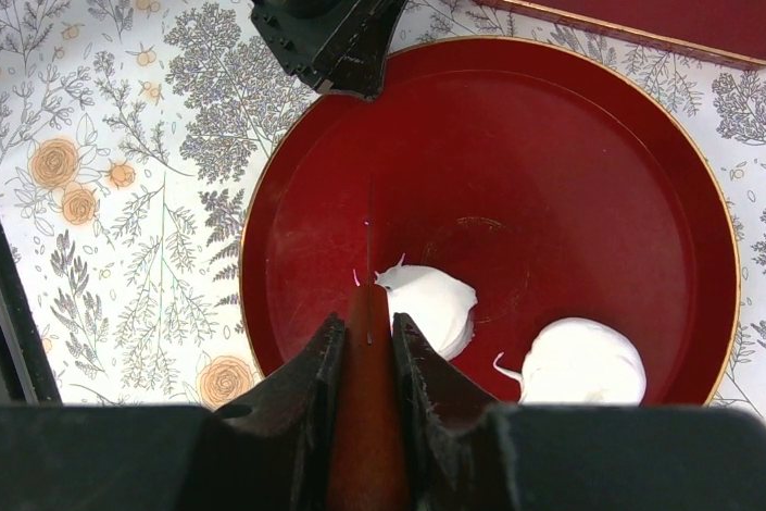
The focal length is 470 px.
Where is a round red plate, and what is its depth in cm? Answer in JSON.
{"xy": [548, 195], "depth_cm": 31.1}
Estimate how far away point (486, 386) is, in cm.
30.0
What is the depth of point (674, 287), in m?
0.296
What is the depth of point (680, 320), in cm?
29.3
